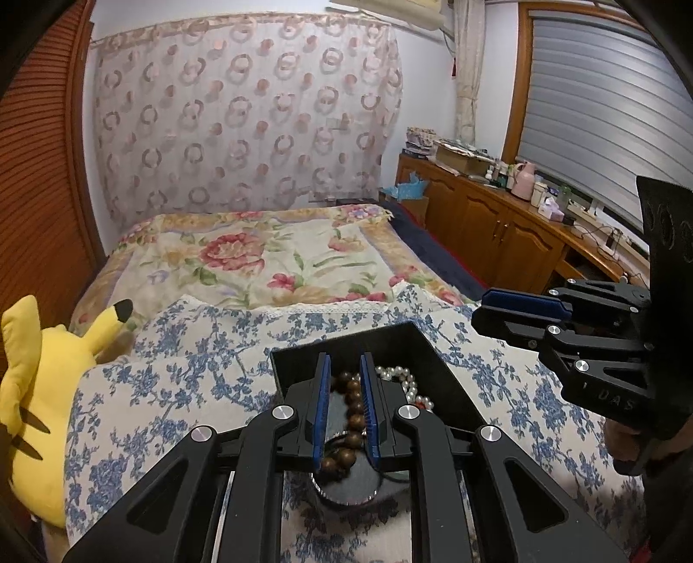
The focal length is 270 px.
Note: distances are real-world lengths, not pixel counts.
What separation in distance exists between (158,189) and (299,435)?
2072mm

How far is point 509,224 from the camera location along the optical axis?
48.33 inches

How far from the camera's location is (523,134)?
133.6cm

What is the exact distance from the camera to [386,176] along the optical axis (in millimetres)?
2086

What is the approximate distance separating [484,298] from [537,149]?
1941 millimetres

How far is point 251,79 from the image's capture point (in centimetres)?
126.3

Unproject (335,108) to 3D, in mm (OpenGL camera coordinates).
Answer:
(-78, 1346, -1589)

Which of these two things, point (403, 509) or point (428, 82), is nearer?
point (403, 509)

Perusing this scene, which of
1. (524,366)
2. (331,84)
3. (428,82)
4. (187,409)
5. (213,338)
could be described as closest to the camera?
(187,409)

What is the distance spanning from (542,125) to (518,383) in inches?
75.87

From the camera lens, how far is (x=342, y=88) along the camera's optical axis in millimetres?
1498

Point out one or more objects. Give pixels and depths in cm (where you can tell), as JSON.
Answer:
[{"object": "round black dish", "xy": [351, 485], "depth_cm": 16.3}, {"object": "yellow plush toy", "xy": [39, 390]}, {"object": "black open box", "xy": [416, 342], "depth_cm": 23.1}, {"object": "flowered bedspread", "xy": [269, 259], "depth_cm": 92.1}, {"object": "white pearl strand", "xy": [405, 381]}, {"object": "brown wooden bead bracelet", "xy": [357, 422]}]

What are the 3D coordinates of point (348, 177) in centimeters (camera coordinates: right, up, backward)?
(1.7, 92.4, -196.4)

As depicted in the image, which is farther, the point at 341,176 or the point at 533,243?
the point at 341,176

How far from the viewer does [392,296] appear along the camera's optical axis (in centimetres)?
77.1

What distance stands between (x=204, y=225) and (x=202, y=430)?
122.8 cm

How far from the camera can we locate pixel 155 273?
2.446 ft

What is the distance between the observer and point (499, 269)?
1341 mm
